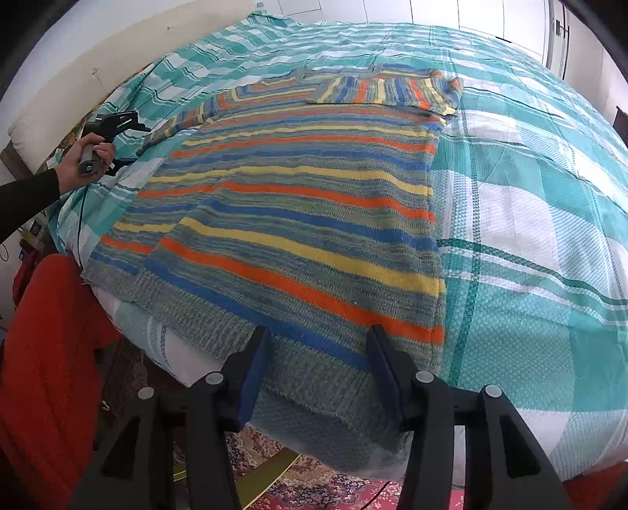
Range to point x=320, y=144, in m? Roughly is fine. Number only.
0.21
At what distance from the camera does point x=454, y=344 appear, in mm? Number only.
103
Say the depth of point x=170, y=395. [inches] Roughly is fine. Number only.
3
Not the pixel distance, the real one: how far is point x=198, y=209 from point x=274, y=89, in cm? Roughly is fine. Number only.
34
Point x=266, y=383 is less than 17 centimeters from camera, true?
yep
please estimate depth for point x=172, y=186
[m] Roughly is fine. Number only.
0.25
